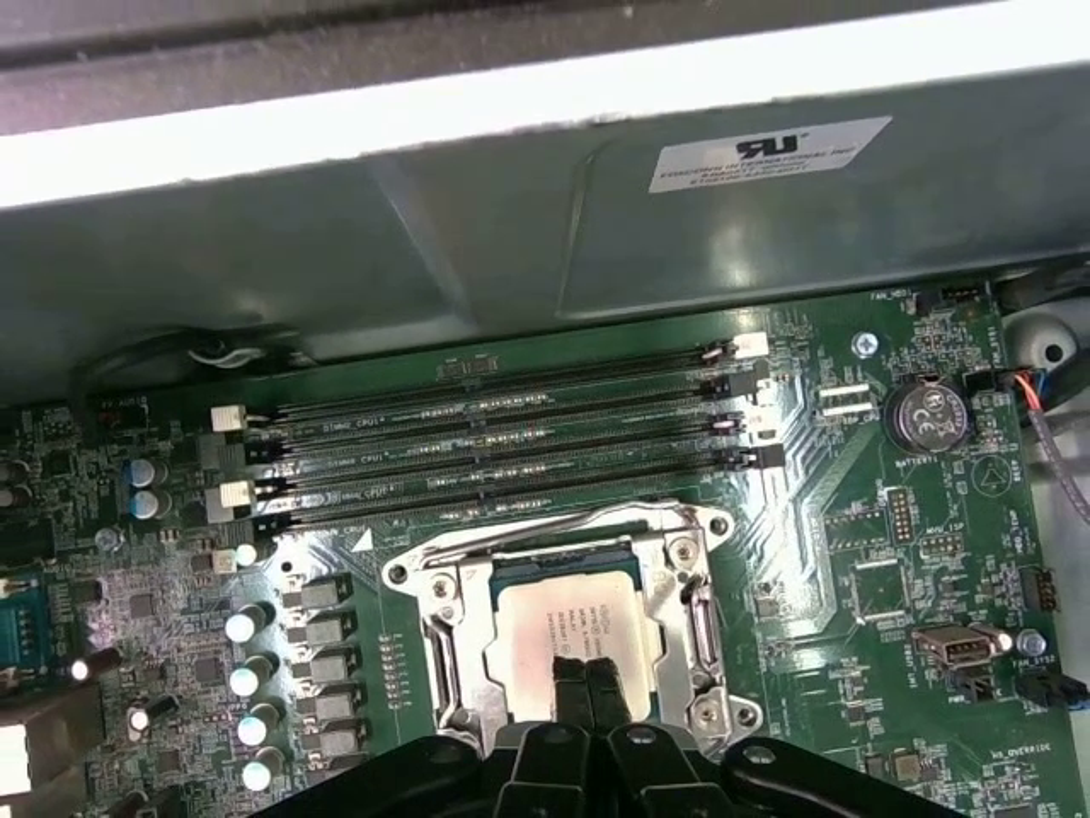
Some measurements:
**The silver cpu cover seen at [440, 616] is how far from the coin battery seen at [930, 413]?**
15.4 centimeters

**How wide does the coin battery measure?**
2.3 centimeters

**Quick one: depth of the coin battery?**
19.5 centimeters

